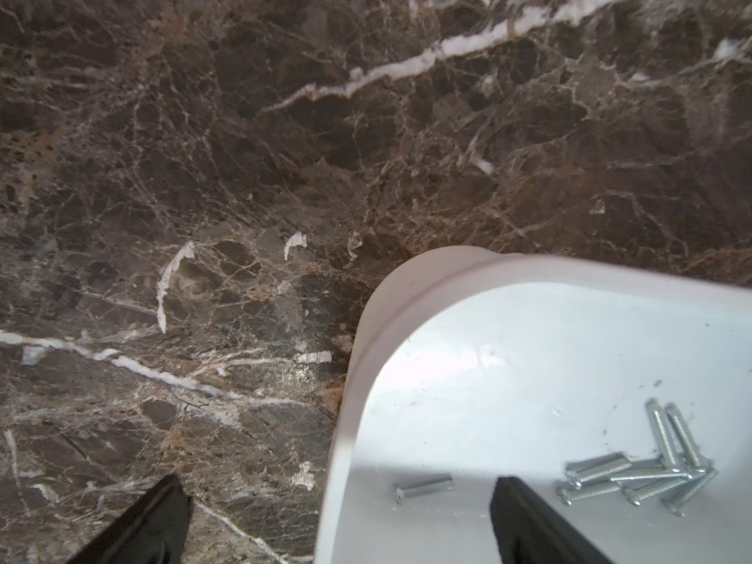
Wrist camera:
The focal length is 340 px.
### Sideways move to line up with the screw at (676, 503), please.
Right by 19.4 centimetres.

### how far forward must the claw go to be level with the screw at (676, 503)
6.3 centimetres.

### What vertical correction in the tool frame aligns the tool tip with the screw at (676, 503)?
Down by 9.7 centimetres.

